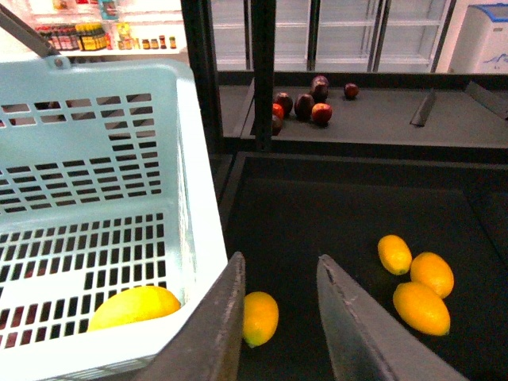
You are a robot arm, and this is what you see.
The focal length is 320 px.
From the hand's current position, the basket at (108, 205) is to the left.
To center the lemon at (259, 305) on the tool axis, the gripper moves 0.0 cm left and 32.5 cm down.
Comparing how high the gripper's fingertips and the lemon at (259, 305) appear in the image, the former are higher.
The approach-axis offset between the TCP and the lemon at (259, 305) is 26.1 cm.
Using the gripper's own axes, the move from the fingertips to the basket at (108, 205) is 20.6 cm left, 15.7 cm down and 28.3 cm forward.
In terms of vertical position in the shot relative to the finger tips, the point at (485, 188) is further up.
